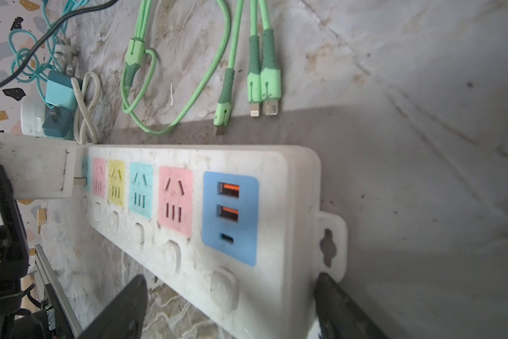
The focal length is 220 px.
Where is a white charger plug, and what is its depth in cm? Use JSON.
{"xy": [34, 170], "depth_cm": 20.5}
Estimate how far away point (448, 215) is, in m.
0.074
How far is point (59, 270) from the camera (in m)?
0.455
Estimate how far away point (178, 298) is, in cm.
17.6
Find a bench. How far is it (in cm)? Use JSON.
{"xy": [435, 62], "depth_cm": 7.6}
